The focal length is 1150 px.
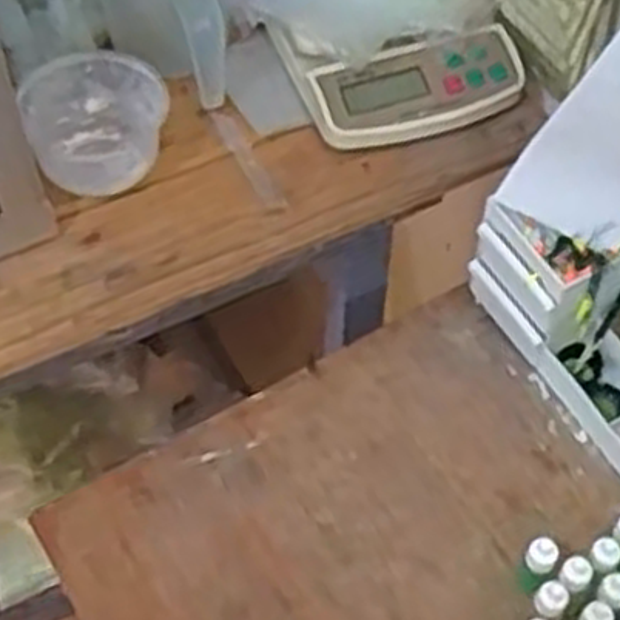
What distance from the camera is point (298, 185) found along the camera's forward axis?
2.616ft

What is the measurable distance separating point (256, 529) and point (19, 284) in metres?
0.218

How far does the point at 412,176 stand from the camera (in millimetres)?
815

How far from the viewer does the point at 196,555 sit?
72.4 centimetres

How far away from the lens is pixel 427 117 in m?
0.821

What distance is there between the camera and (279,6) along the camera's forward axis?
0.819 metres

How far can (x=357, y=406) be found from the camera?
0.791 m

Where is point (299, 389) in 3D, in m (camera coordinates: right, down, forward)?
(-0.006, 0.055, 0.797)

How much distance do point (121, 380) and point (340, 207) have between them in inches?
17.81

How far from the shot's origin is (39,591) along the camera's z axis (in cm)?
107.8

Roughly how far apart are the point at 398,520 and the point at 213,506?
0.396ft

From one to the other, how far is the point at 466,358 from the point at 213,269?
0.192 meters

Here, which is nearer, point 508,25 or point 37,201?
point 37,201

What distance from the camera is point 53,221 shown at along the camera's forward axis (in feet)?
2.484

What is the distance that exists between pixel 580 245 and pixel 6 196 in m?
0.370

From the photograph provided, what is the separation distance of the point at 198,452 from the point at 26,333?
0.138m

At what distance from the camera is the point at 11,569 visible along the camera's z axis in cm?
110.7

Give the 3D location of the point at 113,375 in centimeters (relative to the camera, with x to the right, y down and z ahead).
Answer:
(-19.7, 6.7, 117.5)

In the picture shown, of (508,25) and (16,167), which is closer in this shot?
(16,167)

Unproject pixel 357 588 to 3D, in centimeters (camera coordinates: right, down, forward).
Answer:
(3.0, 17.6, 72.1)
